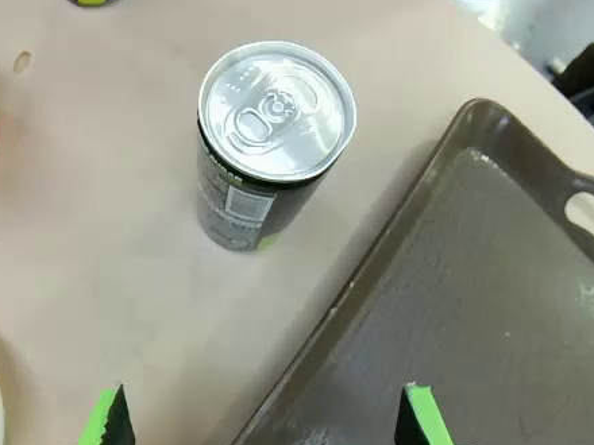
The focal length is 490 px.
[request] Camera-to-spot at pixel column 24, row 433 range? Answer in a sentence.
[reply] Its depth is about 8.2 inches.
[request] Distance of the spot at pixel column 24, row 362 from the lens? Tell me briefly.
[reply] Around 8.6 inches.
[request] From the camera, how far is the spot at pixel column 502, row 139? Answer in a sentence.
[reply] It's roughly 11.7 inches from the lens.
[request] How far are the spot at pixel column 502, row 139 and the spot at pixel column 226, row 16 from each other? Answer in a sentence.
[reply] I get 7.5 inches.
